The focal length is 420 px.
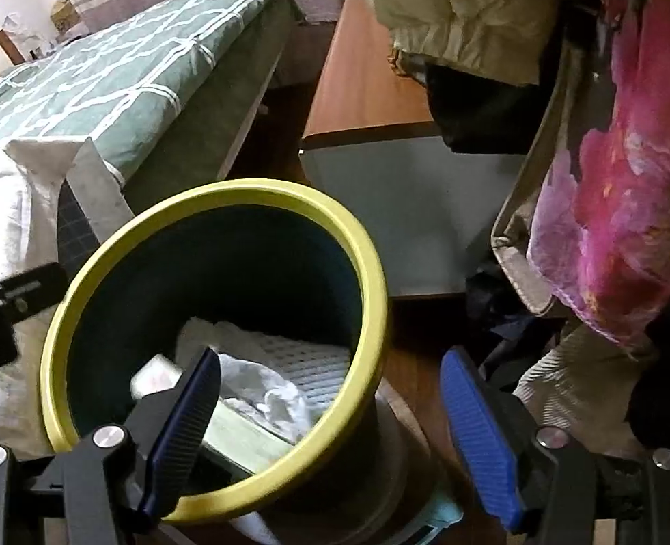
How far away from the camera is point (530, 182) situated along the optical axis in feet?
0.723

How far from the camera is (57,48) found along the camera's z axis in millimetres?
2386

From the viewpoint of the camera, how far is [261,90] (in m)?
1.477

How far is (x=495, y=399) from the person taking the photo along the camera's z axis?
9.0cm

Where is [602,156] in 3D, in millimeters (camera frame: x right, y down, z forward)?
(104, -44, 135)

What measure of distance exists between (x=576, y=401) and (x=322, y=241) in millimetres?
248

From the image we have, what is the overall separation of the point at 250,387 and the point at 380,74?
540mm

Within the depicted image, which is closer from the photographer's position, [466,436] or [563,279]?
[466,436]

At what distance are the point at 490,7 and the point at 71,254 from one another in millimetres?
568

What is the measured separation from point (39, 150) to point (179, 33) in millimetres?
991

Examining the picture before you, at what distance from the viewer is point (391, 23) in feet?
0.611

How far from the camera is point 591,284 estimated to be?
0.155 m

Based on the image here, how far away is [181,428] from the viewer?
84 millimetres

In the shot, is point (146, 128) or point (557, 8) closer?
point (557, 8)

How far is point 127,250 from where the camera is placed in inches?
11.83

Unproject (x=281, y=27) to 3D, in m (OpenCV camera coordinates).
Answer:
(-0.245, -1.117, 1.676)

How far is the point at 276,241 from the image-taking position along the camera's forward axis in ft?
1.023

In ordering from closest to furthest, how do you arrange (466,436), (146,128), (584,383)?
1. (466,436)
2. (584,383)
3. (146,128)

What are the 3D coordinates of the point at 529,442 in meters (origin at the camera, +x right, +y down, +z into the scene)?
(0.040, 0.035, 0.074)

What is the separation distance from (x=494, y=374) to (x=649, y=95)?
0.531m

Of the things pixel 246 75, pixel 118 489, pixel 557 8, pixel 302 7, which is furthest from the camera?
pixel 302 7

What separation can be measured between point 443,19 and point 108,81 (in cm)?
124.4
